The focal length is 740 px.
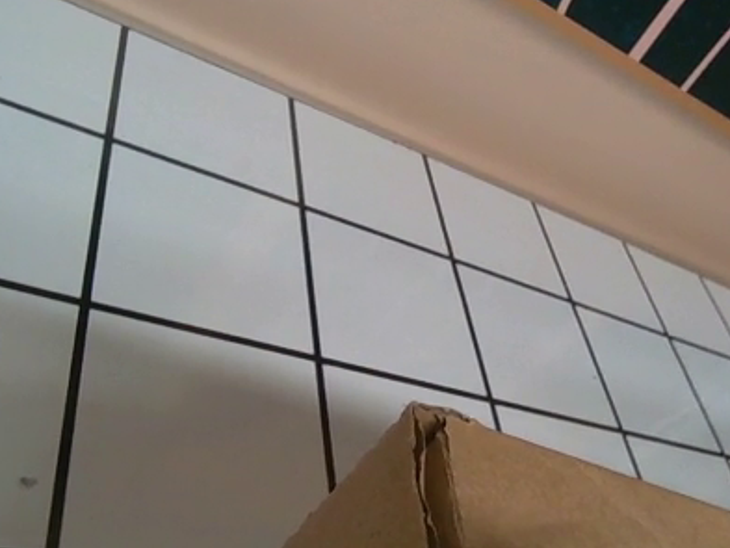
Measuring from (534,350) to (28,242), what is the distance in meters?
0.27

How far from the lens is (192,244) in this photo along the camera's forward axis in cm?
33.2

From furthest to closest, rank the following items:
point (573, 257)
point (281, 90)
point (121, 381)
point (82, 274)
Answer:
point (573, 257) → point (281, 90) → point (82, 274) → point (121, 381)

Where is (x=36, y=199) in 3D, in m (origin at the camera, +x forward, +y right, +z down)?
(0.303, -0.131, -0.029)

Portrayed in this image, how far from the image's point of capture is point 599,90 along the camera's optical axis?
0.53m

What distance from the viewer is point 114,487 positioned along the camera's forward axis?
239 mm

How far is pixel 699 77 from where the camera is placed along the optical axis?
21.10 inches

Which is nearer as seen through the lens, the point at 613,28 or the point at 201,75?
the point at 201,75

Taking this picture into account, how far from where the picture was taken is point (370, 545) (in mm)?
108

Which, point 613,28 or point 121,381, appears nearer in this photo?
point 121,381

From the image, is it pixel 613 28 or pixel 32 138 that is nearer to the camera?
pixel 32 138

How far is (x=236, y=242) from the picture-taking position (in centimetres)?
34.9

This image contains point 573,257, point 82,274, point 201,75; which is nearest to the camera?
point 82,274

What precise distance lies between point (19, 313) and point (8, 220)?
4.4cm

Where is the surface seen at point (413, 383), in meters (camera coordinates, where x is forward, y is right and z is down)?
(0.348, 0.023, 0.053)

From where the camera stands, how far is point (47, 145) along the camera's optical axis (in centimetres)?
32.6

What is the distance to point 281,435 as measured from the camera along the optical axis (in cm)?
28.8

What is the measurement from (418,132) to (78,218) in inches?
11.27

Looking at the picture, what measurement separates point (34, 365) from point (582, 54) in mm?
409

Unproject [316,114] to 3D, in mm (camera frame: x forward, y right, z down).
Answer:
(462, -29, -97)

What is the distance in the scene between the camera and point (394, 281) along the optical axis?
1.289 feet

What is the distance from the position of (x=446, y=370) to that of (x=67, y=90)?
0.22 meters

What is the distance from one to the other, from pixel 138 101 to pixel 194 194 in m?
0.06
